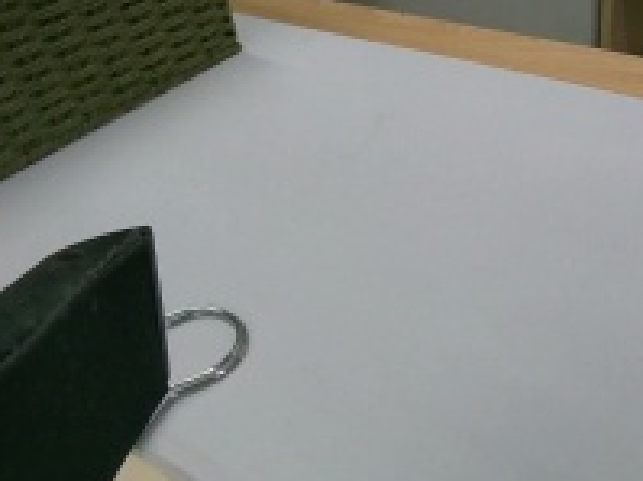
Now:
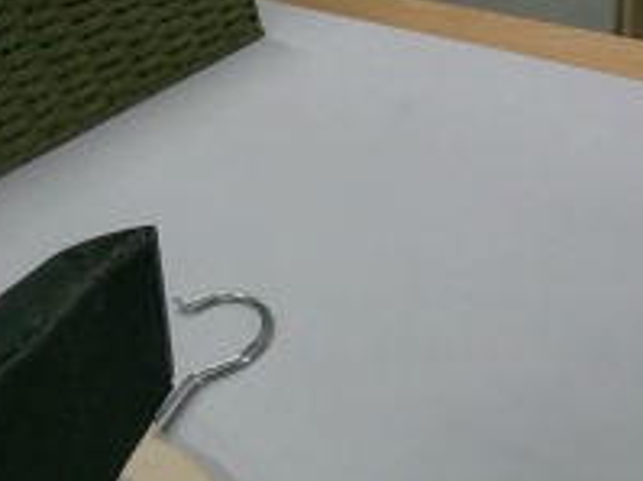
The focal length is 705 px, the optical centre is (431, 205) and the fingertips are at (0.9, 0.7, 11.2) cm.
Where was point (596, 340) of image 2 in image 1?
[571, 348]
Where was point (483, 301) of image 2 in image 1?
[458, 312]
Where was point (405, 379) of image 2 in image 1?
[379, 390]
